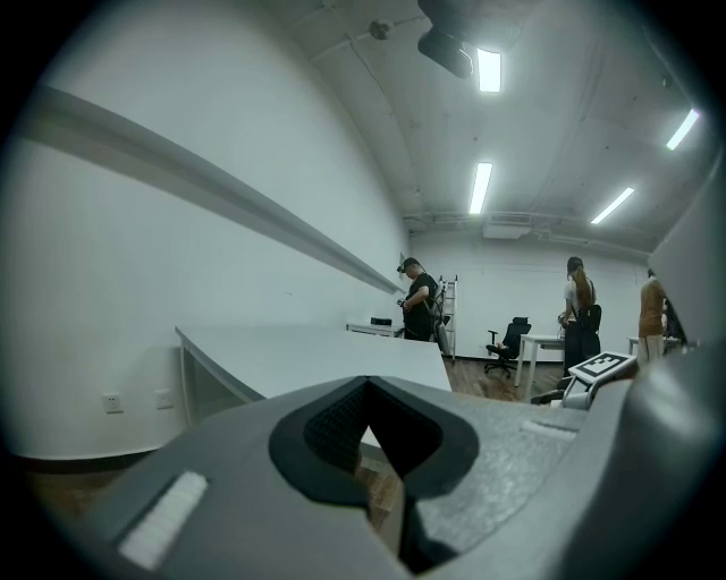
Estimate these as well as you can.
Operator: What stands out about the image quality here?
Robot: Fisheye distortion with dark corners
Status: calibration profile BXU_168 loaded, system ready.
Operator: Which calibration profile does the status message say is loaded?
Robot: The loaded calibration profile is BXU_168.
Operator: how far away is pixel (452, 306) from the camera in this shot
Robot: 3.43 m
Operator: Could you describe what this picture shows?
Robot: A wide-angle view past a gripper's dark jaws shows a white-walled room with a white table, a black chair and a few people standing in the background.
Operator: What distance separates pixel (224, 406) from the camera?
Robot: 0.68 m
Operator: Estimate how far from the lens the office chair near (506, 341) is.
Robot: 2.62 m
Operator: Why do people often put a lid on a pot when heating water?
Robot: A lid traps heat and steam, so the water boils faster.
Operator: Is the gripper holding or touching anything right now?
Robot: Nothing, as far as I can see
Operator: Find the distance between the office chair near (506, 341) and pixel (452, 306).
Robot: 1.30 m
